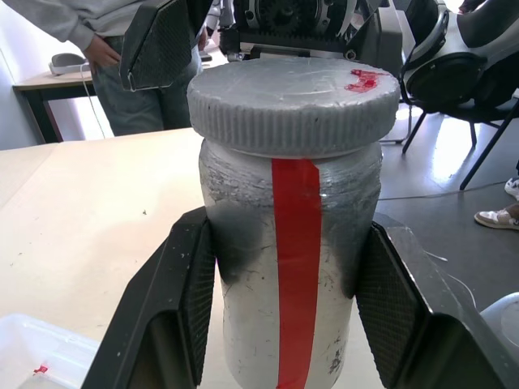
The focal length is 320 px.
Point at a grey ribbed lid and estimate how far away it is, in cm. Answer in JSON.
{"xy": [280, 107], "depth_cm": 5.7}
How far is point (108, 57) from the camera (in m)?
0.862
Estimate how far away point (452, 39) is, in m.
0.272
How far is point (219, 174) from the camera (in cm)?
7.0
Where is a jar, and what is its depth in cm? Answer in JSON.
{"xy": [293, 127], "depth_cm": 5.8}
